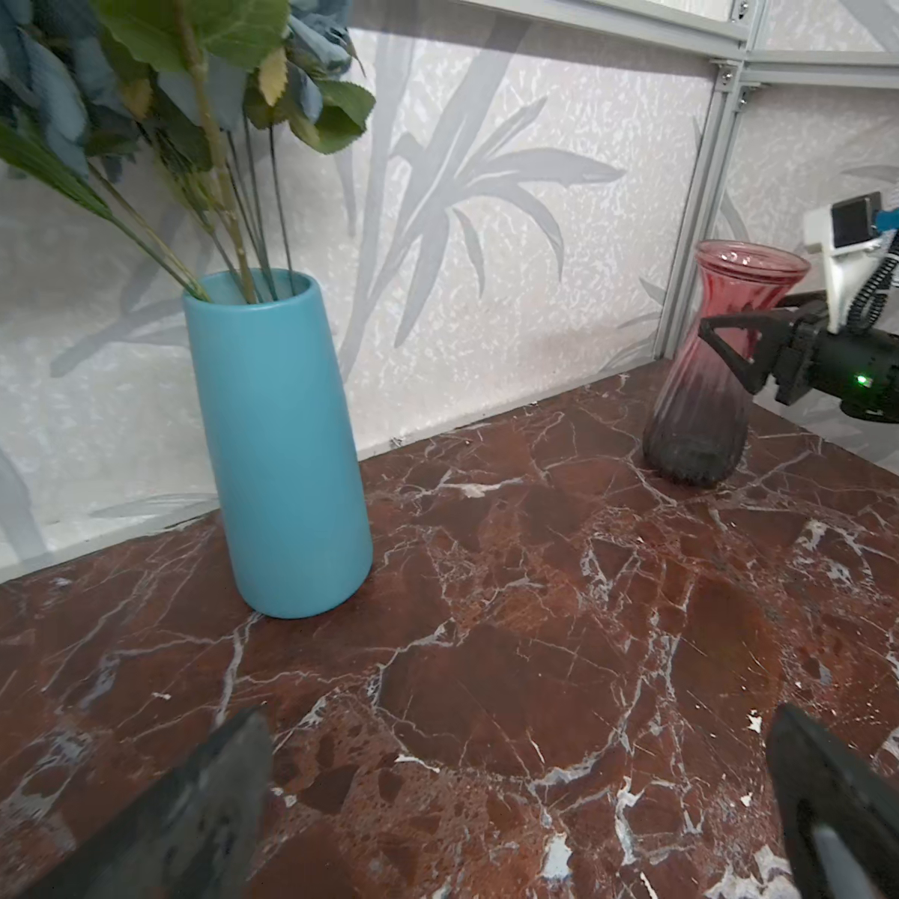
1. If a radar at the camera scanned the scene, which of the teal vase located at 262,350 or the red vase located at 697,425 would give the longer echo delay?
the red vase
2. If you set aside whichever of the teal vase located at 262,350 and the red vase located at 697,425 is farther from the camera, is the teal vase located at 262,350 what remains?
yes
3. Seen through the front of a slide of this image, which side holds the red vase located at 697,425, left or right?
right
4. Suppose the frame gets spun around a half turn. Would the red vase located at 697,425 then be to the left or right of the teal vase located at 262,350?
left
